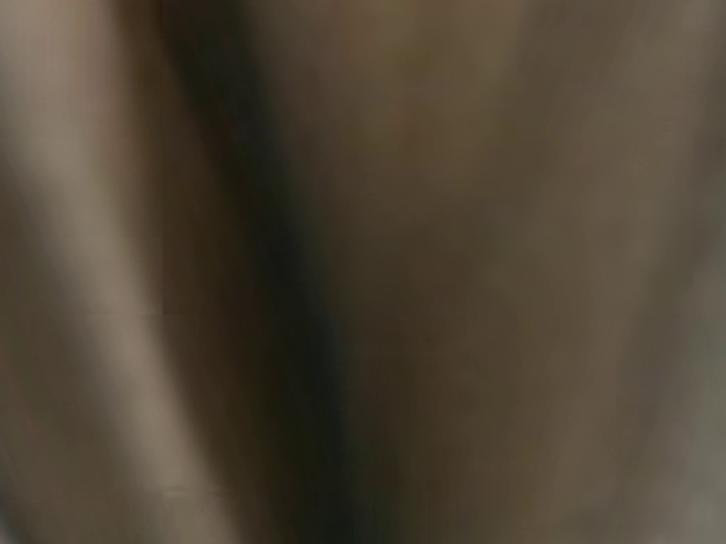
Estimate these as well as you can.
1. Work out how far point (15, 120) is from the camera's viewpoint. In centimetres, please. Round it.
7
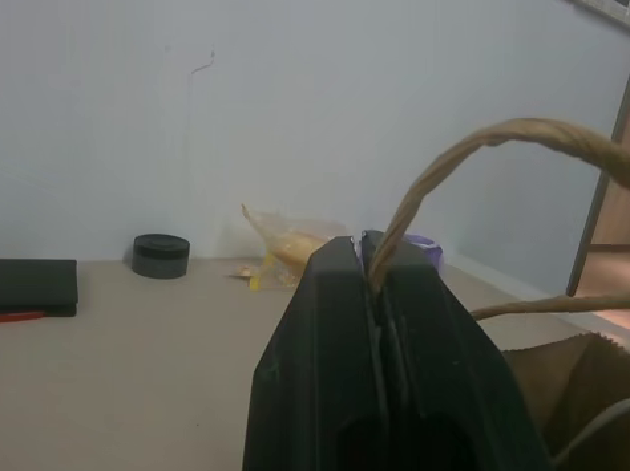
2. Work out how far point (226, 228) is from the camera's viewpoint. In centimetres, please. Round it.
72
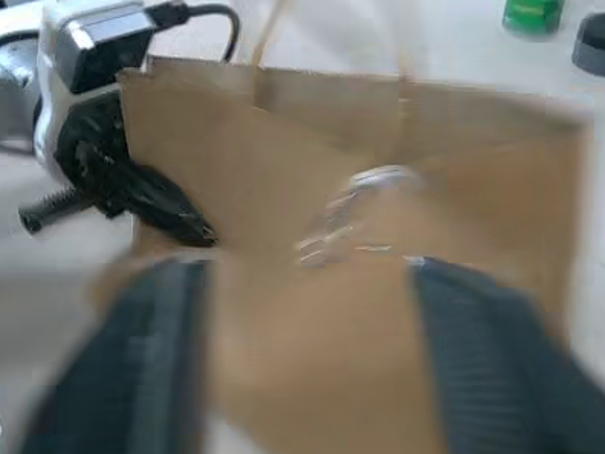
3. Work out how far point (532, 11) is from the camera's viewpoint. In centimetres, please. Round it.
62
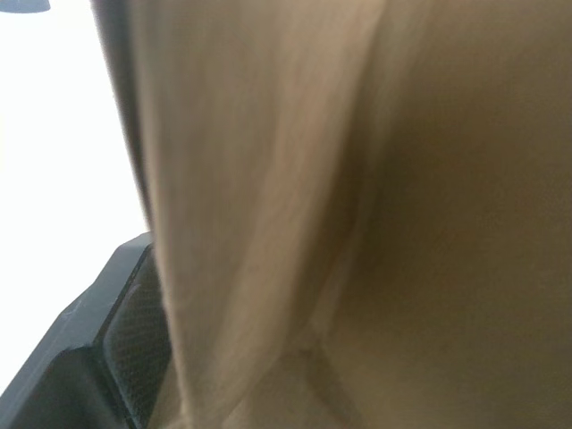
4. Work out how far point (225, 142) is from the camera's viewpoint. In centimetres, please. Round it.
7
